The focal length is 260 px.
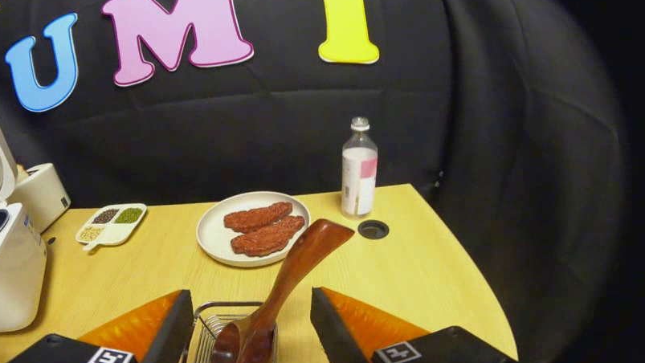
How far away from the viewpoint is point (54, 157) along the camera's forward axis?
1.472ft

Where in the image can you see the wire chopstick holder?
[202,335]

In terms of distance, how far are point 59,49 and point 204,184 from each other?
62.4 centimetres

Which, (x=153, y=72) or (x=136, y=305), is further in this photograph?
(x=153, y=72)

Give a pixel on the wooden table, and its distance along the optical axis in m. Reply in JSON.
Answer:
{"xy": [423, 279], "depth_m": 0.328}

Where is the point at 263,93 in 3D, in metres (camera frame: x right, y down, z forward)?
(-0.124, -0.229, 0.548)

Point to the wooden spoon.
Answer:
(287, 279)

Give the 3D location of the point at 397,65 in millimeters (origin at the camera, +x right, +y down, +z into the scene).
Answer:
(213, -327, 585)

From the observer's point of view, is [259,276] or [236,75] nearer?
[259,276]

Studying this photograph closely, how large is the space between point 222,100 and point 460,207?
761 mm

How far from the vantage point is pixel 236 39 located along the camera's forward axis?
47.1 cm

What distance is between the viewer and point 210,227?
16.82 inches

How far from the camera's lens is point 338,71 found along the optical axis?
56.2 cm

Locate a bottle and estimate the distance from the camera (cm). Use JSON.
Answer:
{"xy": [359, 167], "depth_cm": 40.8}

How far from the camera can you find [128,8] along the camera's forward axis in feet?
1.12

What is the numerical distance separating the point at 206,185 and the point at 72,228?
38.9 cm

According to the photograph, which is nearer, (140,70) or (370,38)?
(140,70)

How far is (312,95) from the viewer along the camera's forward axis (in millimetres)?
577

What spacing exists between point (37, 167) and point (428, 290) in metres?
0.96

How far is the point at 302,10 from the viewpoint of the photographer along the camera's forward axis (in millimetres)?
470

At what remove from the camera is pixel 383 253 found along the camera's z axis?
38.2 cm
